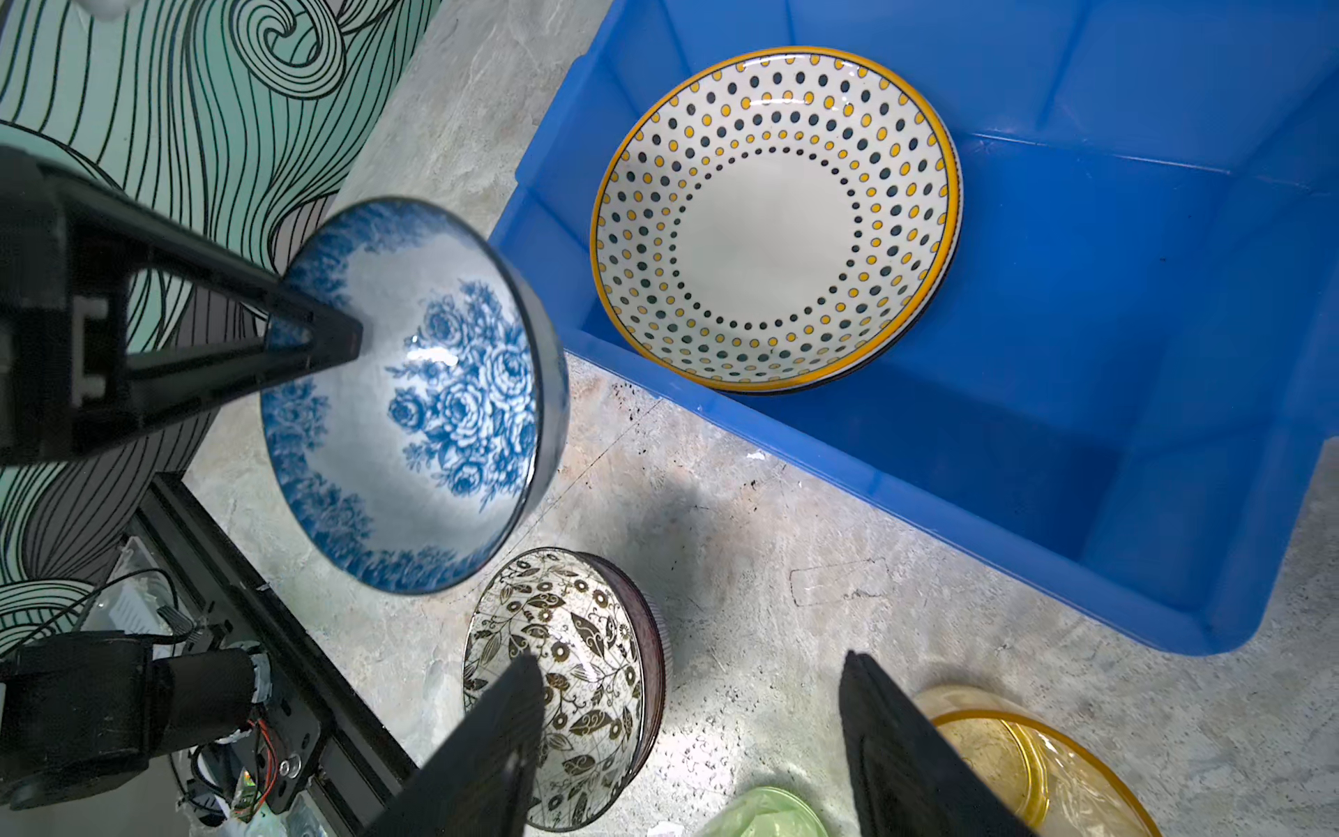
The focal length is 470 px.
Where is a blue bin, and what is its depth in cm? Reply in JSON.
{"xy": [1086, 471], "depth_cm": 23.2}
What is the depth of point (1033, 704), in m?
0.22
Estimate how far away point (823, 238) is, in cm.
28.0
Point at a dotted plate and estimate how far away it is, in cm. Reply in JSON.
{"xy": [768, 217], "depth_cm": 29.3}
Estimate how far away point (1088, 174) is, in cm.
26.3
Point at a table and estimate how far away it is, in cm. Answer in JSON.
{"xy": [797, 522], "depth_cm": 28.0}
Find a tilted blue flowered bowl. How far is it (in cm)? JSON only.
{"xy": [434, 434], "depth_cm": 19.7}
